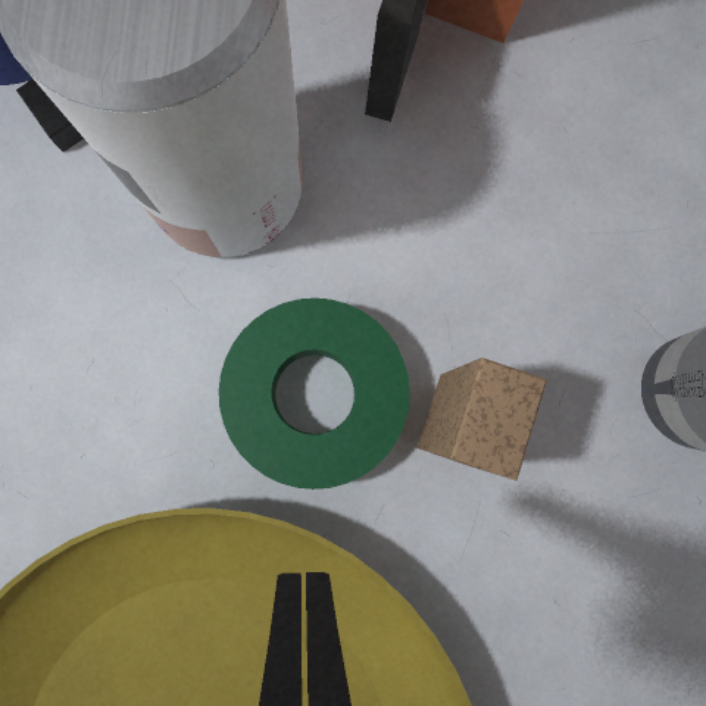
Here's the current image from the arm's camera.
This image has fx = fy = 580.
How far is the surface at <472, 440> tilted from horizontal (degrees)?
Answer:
0
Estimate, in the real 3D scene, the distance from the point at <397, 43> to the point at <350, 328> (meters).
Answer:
0.100
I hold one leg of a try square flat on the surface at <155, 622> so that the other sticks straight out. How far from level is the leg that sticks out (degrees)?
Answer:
90
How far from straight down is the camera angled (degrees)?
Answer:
7
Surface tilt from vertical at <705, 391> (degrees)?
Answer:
2
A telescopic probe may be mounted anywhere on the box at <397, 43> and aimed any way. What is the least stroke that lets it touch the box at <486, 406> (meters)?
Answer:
0.110
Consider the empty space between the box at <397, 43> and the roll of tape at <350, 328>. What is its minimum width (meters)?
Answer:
0.085
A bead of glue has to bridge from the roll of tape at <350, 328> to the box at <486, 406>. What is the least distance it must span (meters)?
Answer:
0.010
